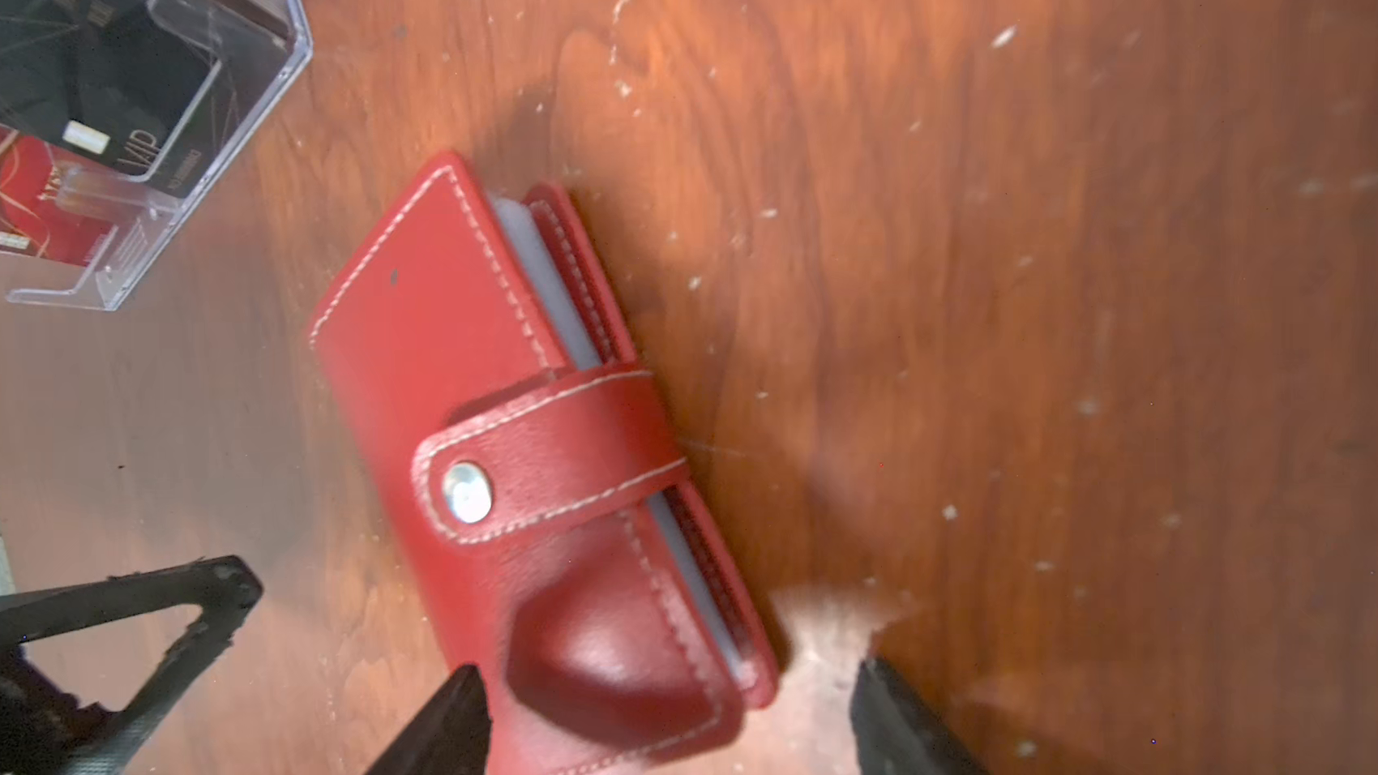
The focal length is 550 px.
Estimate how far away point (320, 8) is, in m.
0.146
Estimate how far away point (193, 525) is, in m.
0.242
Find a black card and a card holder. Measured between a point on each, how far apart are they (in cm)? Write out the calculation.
Black card: pixel (66, 50), depth ~ 14.4 cm
Card holder: pixel (464, 346), depth ~ 9.9 cm
Gap in the image plane ~ 14.5 cm
Depth gap = 14.4 - 9.9 = 4.5 cm
Distance = sqrt(gap in the image plane**2 + depth gap**2) = sqrt(14.5**2 + 4.5**2) = 15.2 cm
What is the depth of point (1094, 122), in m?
0.071
